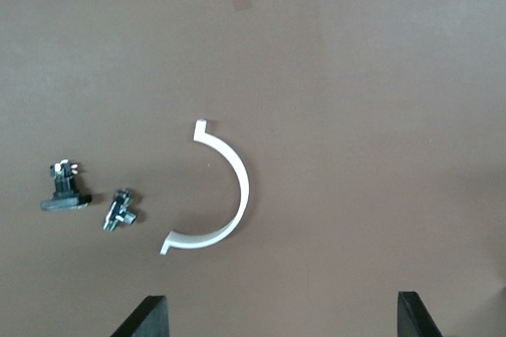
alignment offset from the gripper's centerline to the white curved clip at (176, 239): 17.8 centimetres left, then 8.9 centimetres down
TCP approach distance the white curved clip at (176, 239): 37.6 centimetres
